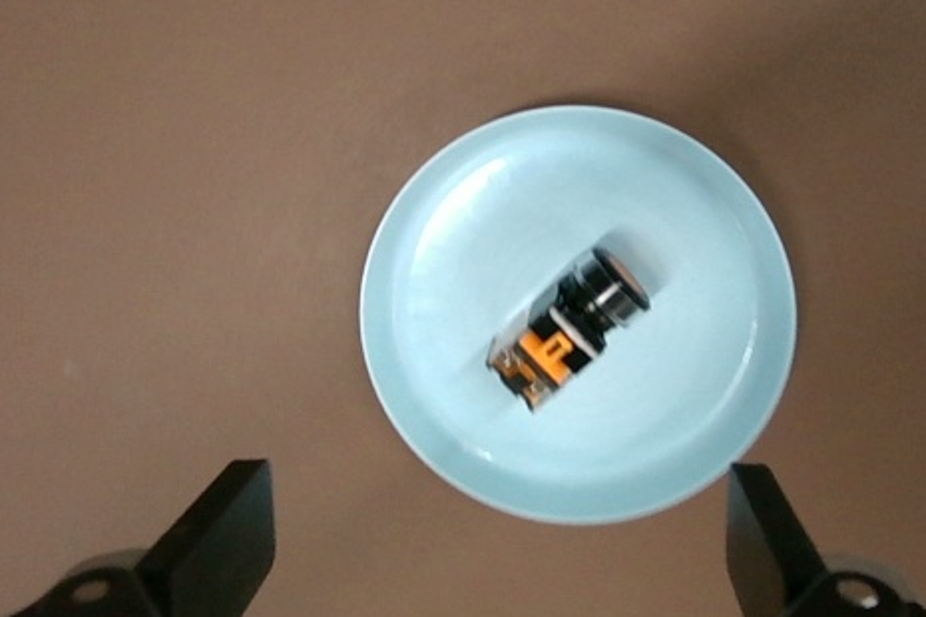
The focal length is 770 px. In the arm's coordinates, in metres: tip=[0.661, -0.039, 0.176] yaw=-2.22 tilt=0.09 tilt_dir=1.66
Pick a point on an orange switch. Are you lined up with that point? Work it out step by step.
Orange switch: at (570, 327)
Where the gripper would land: (547, 315)
Offset right in the image ≈ 0.009 m
Offset up in the image ≈ -0.004 m
Image right, in the arm's axes = (cos(yaw), sin(yaw)) = (cos(-2.22), sin(-2.22)) = (-0.605, -0.797)
Image up, in the arm's axes = (-sin(yaw), cos(yaw)) = (0.797, -0.605)
Move = offset right × image right + offset up × image up = 0.009 × (-0.605, -0.797) + (-0.004) × (0.797, -0.605) = (-0.009, -0.005) m
Goal = tip + move = (0.661, -0.039) + (-0.009, -0.005) = (0.652, -0.044) m
Distance to move = √((-0.009)² + (-0.005)²) = 0.010 m
Lined up (within 0.02 m)? 0.010 < 0.02, so yes
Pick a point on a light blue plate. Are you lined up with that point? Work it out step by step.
Light blue plate: at (466, 243)
Where the gripper would land: (547, 315)
Offset right in the image ≈ -0.037 m
Offset up in the image ≈ 0.024 m
Image right, in the arm's axes = (cos(yaw), sin(yaw)) = (cos(-2.22), sin(-2.22)) = (-0.605, -0.797)
Image up, in the arm's axes = (-sin(yaw), cos(yaw)) = (0.797, -0.605)
Move = offset right × image right + offset up × image up = -0.037 × (-0.605, -0.797) + 0.024 × (0.797, -0.605) = (0.042, 0.015) m
Goal = tip + move = (0.661, -0.039) + (0.042, 0.015) = (0.703, -0.024) m
Distance to move = √(0.042² + 0.015²) = 0.045 m
Lined up (within 0.02 m)? 0.045 ≥ 0.02, so no
